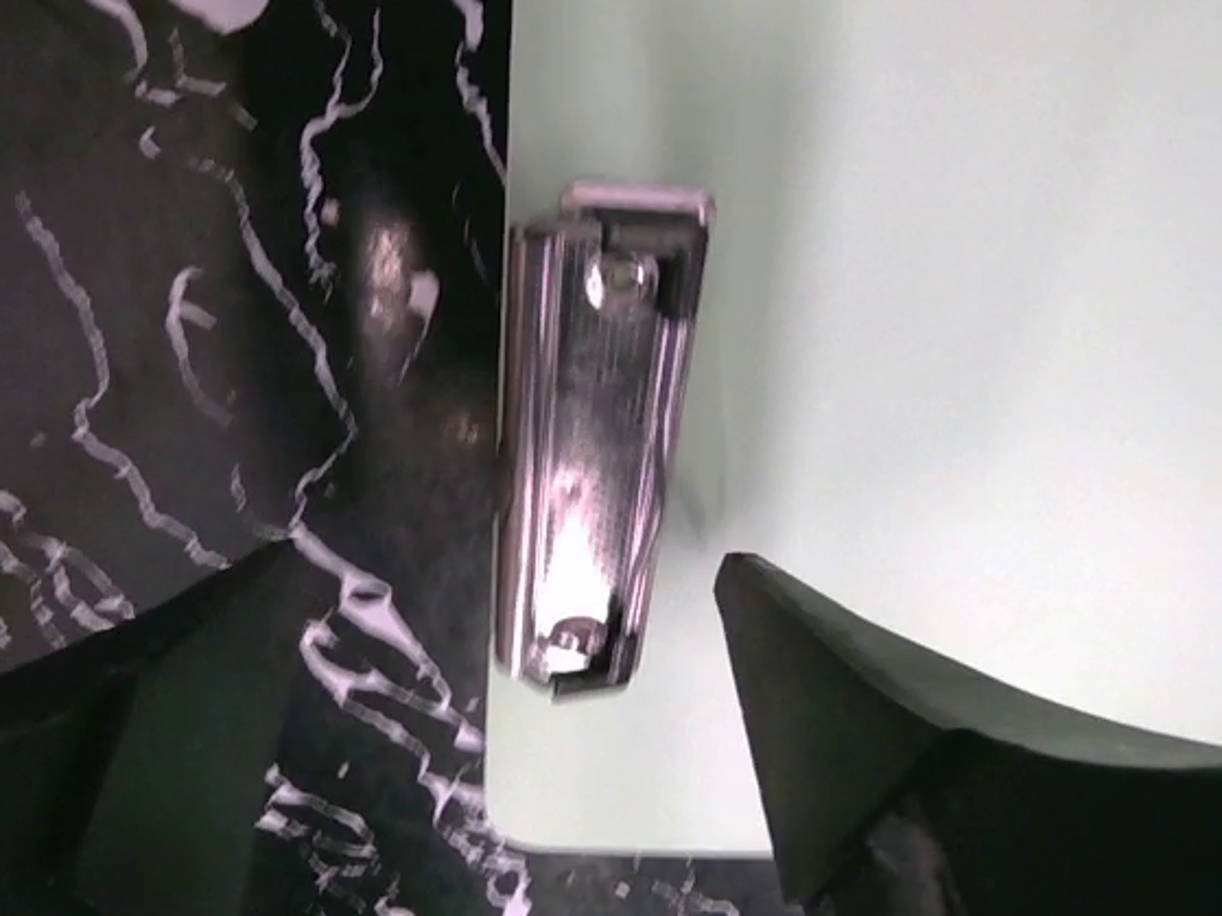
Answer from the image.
Teleop here, how wide is the metal clip located at column 602, row 272 so I can set the jaws?
(a) 0.5 centimetres
(b) 0.9 centimetres
(c) 2.9 centimetres
(d) 1.6 centimetres
c
Estimate depth: the metal clip located at column 602, row 272.
(a) 12.4 centimetres
(b) 6.5 centimetres
(c) 23.8 centimetres
a
